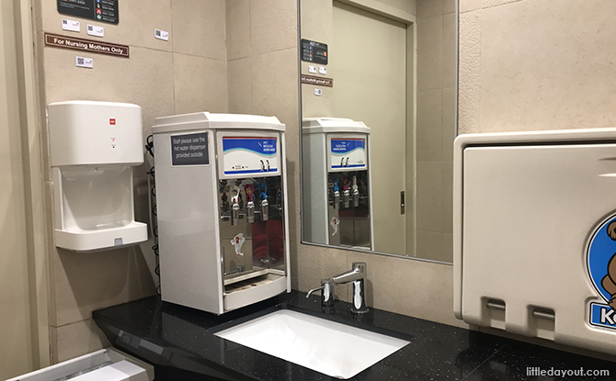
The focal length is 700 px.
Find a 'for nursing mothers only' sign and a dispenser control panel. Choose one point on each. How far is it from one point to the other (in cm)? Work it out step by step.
'for nursing mothers only' sign: pixel (86, 45), depth ≈ 232.1 cm
Dispenser control panel: pixel (248, 154), depth ≈ 224.4 cm
Difference across the image ≈ 65.2 cm
Depth difference = 232.1 - 224.4 = 7.7 cm
Total distance = sqrt(difference across the image^2 + depth difference^2) = sqrt(65.2^2 + 7.7^2) = 65.7 cm
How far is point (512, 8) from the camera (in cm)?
193.6
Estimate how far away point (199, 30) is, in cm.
266.2
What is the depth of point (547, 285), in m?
1.732
